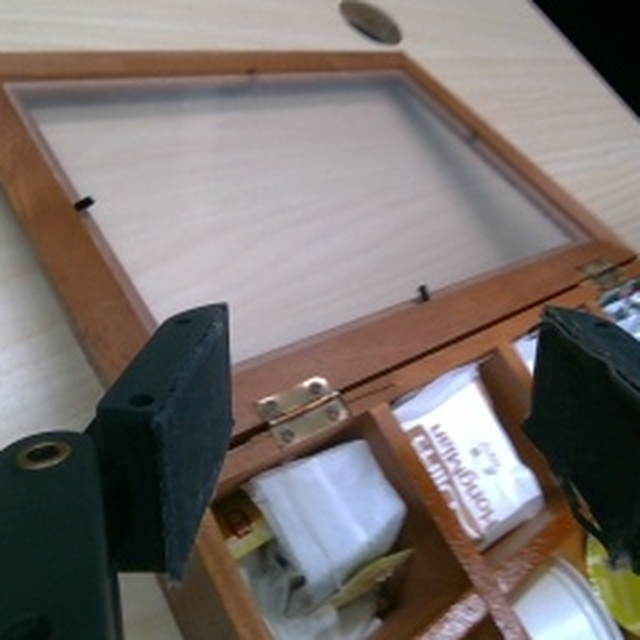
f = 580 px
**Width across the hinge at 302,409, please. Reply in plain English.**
Probably around 0.014 metres.

